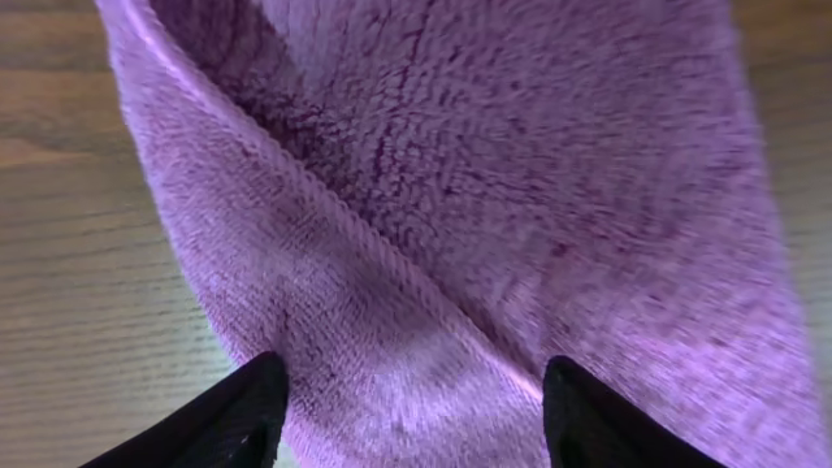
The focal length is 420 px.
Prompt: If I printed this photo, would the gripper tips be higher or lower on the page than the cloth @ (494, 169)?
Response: Lower.

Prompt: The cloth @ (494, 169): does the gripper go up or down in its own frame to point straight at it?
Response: Up.

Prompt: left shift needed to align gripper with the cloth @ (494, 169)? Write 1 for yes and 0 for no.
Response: 0

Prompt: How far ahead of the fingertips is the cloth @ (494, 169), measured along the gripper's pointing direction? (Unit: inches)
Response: ~1.4 in.

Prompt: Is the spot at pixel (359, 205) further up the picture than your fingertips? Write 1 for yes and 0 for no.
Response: 1.

